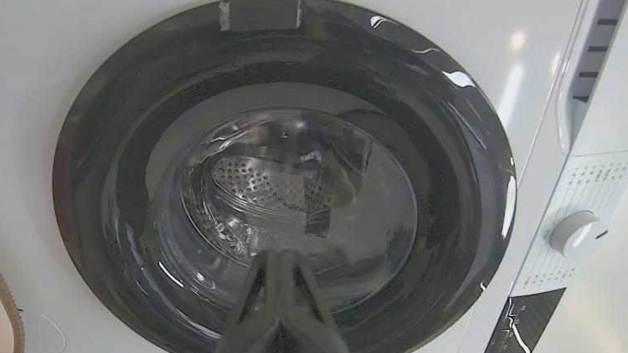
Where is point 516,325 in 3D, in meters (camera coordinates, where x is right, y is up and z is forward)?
(0.265, -0.196, 0.529)

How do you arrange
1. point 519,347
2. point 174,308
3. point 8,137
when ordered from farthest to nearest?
point 519,347, point 174,308, point 8,137

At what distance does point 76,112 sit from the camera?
340mm

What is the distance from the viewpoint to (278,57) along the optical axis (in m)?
0.32

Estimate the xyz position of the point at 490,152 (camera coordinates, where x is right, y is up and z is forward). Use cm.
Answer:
(15.2, 2.1, 36.1)

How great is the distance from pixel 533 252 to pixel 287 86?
338 millimetres

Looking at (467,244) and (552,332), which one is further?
(552,332)

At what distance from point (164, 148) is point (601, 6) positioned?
39.3 centimetres

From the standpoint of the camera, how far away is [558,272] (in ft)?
1.59

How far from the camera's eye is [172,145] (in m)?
0.38

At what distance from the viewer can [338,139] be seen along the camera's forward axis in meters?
0.40

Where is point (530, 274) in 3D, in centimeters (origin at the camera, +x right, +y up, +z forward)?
(25.5, -11.6, 48.1)

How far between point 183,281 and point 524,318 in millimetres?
439

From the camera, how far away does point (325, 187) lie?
0.45 metres

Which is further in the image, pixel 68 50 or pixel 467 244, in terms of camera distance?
pixel 467 244

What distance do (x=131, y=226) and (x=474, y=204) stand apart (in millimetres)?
352

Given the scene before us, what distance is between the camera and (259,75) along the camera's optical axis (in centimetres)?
33.4

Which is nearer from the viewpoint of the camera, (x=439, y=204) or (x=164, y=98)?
(x=164, y=98)

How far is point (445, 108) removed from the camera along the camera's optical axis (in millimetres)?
335

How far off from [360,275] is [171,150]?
27.0cm

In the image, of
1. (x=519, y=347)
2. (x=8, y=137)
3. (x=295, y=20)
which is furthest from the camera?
(x=519, y=347)

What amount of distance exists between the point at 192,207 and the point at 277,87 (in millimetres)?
188

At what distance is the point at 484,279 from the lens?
0.44 metres
